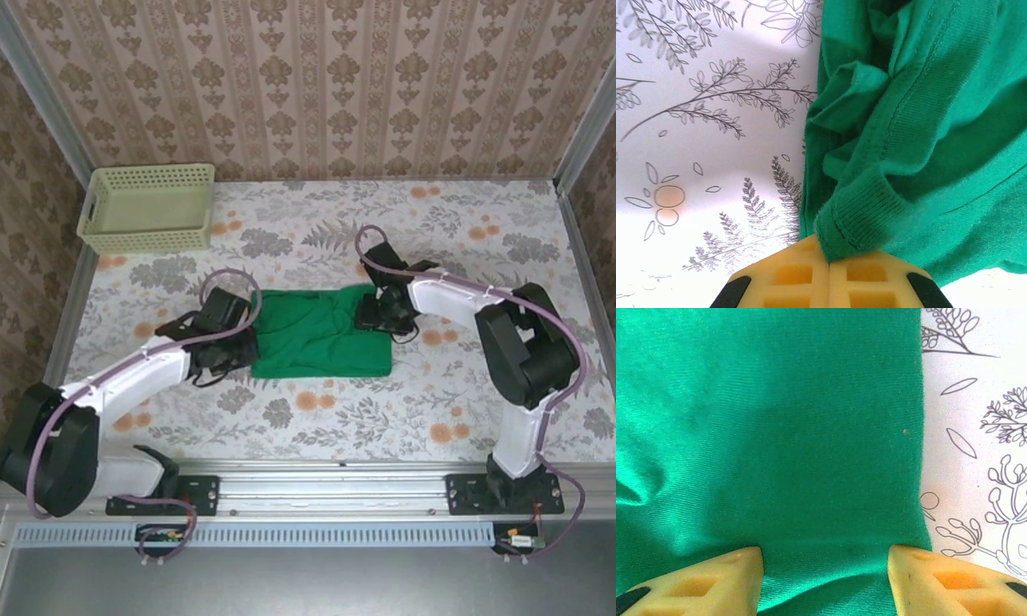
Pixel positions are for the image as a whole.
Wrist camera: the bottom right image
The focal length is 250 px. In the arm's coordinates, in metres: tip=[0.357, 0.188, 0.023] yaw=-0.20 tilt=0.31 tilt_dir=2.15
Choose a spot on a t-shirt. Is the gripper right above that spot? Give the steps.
T-shirt: pixel (777, 423)
Going straight down, the gripper lands at: (826, 557)
Gap right in the picture ≈ -0.016 m
Gap up in the picture ≈ 0.050 m
Picture right, in the arm's axes = (cos(yaw), sin(yaw)) = (cos(-0.20), sin(-0.20)) = (0.980, -0.199)
Picture up, in the arm's axes = (-sin(yaw), cos(yaw)) = (0.199, 0.980)
Move = gap right · picture right + gap up · picture up = -0.016 · (0.980, -0.199) + 0.050 · (0.199, 0.980) = (-0.006, 0.052) m
Goal = tip + move = (0.357, 0.188) + (-0.006, 0.052) = (0.351, 0.240) m
Length of the move = √((-0.006)² + 0.052²) = 0.052 m
Lined up (within 0.02 m)? 0.052 ≥ 0.02, so no
